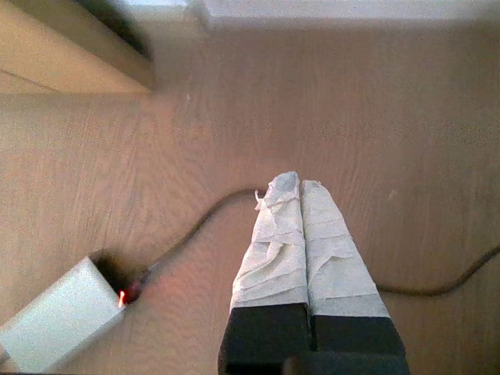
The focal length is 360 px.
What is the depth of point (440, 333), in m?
0.575
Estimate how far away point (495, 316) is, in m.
0.567
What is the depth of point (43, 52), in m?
0.367
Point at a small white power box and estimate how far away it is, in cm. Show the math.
Position in the image: (57, 322)
Edge pixels: (38, 295), (80, 348)
Size in pixels = sqrt((80 - 38)^2 + (348 - 295)^2) = 68 px
Real size ≈ 11.0 cm
Depth = focal length * real size / size in pixels = 360 * 11.0 / 68 = 58.2 cm
